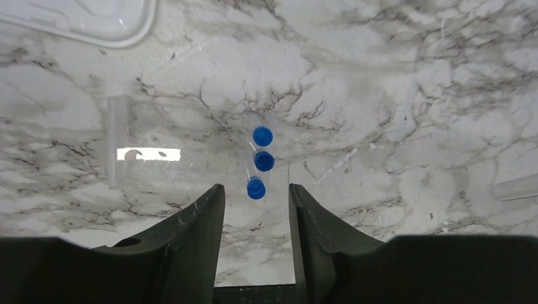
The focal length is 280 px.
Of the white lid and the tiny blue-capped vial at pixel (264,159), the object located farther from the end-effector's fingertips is the white lid.
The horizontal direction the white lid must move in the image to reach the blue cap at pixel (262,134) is right.
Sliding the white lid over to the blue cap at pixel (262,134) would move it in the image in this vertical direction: down.
